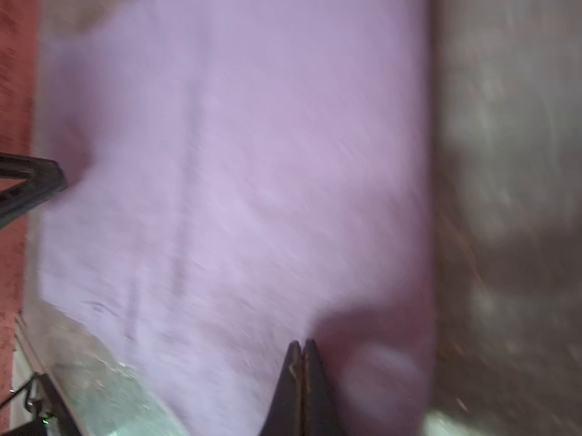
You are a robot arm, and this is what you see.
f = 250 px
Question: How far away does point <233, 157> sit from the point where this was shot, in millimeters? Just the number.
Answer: 109

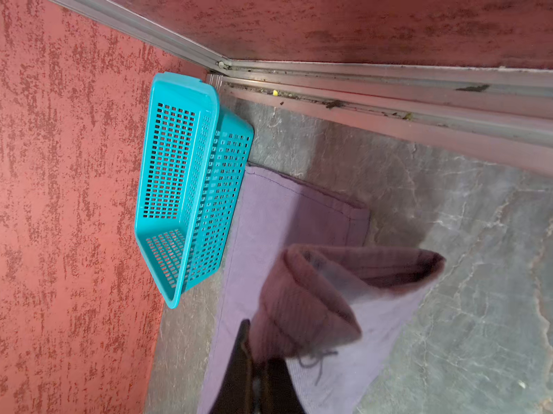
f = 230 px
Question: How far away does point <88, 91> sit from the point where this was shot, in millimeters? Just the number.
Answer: 393

